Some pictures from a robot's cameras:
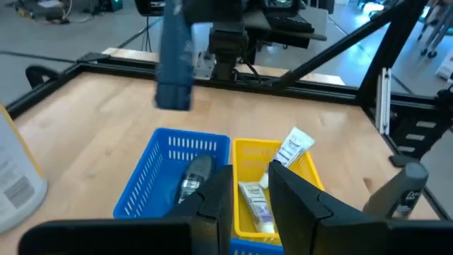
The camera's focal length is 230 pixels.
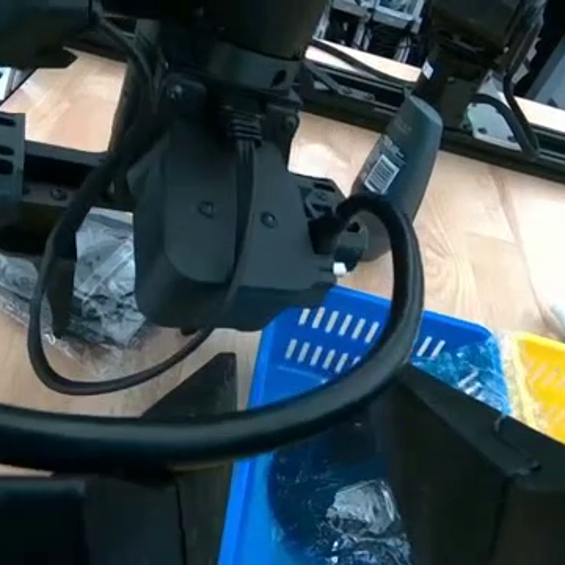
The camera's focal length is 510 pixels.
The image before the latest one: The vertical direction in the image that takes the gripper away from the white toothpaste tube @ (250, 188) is up.
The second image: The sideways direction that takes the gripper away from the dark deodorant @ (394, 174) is left.
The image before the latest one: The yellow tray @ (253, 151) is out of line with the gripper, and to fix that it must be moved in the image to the left.
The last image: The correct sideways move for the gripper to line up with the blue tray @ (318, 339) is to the right.
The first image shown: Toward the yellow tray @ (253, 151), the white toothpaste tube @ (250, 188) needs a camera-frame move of 0.7 cm right, 5.0 cm up and 2.6 cm forward.
